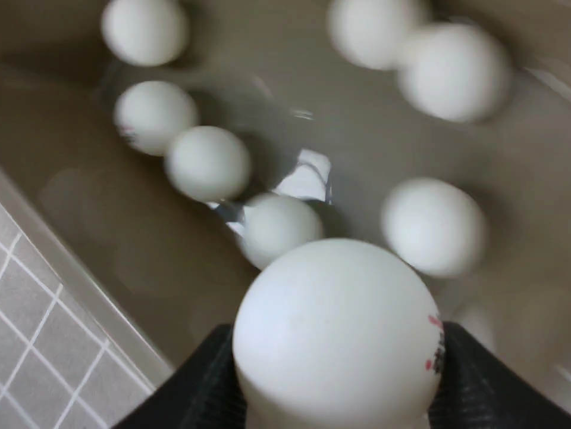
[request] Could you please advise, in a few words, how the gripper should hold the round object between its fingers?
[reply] Gently but firmly, from both sides.
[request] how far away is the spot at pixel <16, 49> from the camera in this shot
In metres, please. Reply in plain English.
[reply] Roughly 0.302 metres from the viewpoint.
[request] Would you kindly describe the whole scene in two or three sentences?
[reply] A dark gripper is holding a white ball with a few small red marks on it. Beyond it, several more white balls lie scattered on a dull brownish-grey surface, along with a small shiny scrap. A grey surface with a pattern of pale crossing lines is visible at the lower left.
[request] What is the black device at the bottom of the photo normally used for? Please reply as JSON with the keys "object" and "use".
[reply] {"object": "gripper", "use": "grasping and moving objects"}
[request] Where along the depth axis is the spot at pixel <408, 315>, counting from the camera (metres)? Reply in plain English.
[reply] Its depth is about 0.096 metres.
